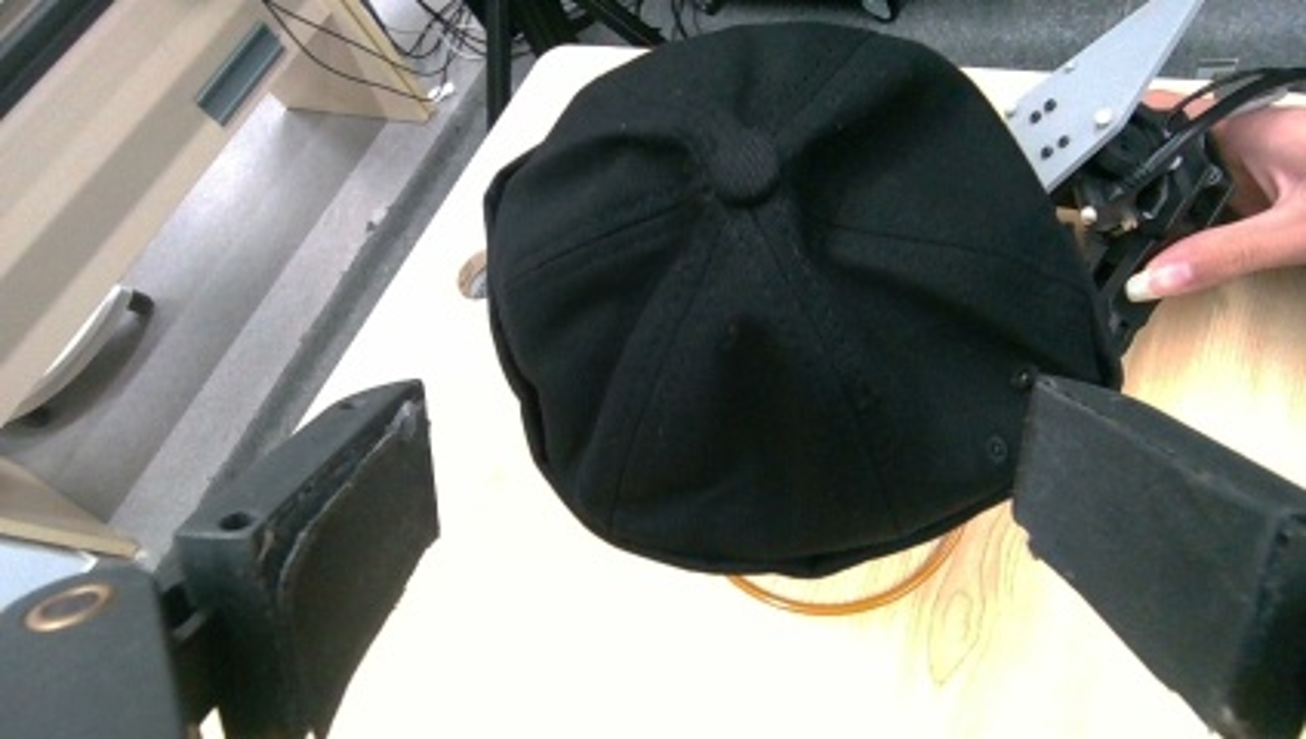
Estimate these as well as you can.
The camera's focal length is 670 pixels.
Operator: Confirm or deny: the cap at (790, 290) is wider than 30 centimetres.
Robot: nope
Operator: Can you tell how far the cap at (790, 290) is from the camera?
Robot: 15.7 centimetres
